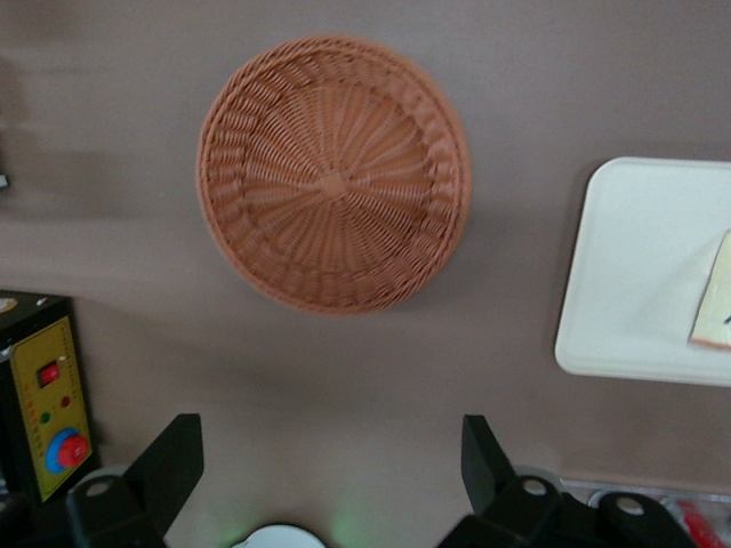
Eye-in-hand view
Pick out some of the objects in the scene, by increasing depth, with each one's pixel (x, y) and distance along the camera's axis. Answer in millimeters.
1. white plastic tray: [651, 232], 502 mm
2. brown wicker basket: [335, 172], 506 mm
3. red plastic object: [48, 375], 563 mm
4. black yellow control box: [46, 445], 567 mm
5. red plastic object: [73, 450], 606 mm

